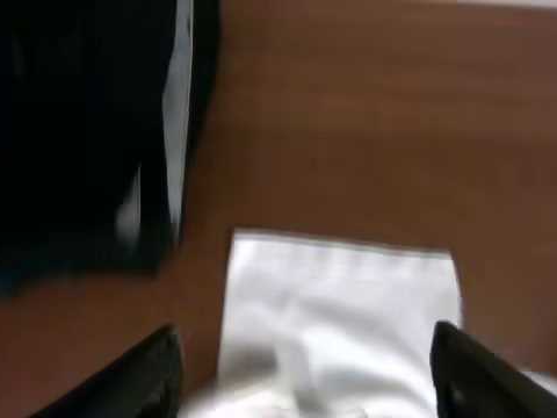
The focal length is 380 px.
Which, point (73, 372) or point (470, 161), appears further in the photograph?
point (470, 161)

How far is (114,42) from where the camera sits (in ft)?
0.864

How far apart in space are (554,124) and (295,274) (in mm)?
271

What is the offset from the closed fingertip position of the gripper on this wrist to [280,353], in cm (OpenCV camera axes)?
(-0.6, 7.1, 18.0)

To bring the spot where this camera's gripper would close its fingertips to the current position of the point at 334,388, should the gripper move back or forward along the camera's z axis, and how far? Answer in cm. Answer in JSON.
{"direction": "forward", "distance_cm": 17.2}

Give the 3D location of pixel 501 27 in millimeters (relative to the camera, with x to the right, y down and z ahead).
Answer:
(219, -179, 350)

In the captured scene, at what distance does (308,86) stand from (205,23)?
3.92 inches

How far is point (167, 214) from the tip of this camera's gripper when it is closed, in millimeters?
190

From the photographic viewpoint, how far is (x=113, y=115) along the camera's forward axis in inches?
9.85

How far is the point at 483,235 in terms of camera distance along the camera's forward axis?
0.295 m

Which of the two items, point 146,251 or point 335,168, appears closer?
point 146,251

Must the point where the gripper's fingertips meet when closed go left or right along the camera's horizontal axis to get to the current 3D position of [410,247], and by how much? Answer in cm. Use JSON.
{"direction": "right", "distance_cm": 9.8}

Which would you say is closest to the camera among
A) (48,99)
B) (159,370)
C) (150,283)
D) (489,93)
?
(159,370)

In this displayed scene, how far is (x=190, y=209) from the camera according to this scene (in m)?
0.306

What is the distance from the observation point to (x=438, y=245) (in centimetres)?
29.3

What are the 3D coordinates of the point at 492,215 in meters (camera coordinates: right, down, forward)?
(0.179, 0.005, 0.299)

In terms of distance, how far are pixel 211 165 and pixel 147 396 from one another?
24.9 centimetres

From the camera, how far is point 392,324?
0.911ft

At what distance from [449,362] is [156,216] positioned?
216 millimetres

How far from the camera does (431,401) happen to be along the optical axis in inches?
10.30

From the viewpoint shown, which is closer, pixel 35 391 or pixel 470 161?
pixel 35 391

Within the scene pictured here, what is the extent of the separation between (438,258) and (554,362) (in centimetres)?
11.6

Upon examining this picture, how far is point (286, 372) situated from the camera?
0.271 metres

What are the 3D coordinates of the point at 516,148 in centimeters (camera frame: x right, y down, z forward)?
(21.1, -5.4, 31.5)

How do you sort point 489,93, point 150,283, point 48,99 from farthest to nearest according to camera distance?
point 489,93 > point 150,283 > point 48,99

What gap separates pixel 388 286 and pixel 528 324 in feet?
0.373

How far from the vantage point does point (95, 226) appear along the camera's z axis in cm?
23.6
